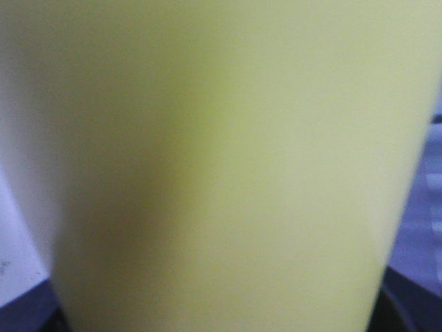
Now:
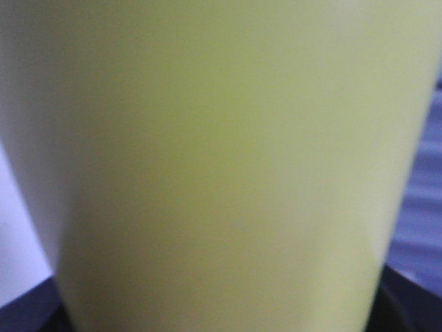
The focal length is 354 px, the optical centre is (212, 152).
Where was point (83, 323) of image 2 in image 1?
on the gripper
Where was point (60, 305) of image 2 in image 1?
on the gripper
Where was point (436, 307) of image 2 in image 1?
on the gripper
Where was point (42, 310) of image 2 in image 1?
on the gripper
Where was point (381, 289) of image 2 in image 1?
on the gripper
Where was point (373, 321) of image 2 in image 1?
on the gripper
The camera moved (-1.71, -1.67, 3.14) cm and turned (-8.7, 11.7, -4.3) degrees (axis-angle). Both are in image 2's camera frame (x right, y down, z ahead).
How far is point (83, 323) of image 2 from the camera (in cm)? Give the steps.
Match in image 1: it moves with the camera, so can't triangulate
Estimated depth ≈ 6.2 cm
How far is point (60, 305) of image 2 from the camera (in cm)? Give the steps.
Match in image 1: it moves with the camera, so can't triangulate
Estimated depth ≈ 6.3 cm
